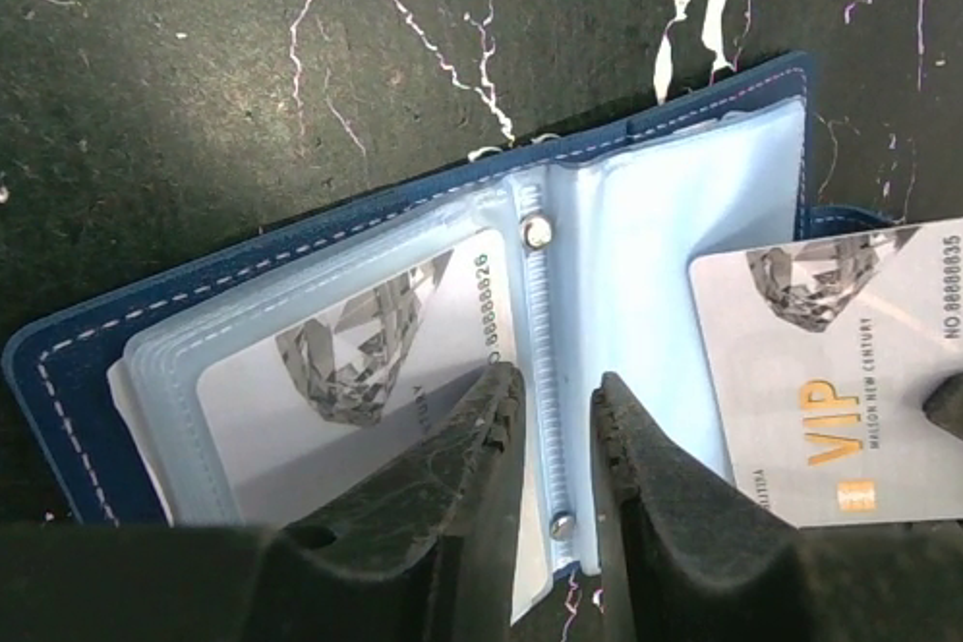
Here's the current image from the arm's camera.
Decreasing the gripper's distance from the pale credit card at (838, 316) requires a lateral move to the right.
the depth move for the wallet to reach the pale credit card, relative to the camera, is farther
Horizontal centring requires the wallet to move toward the right.
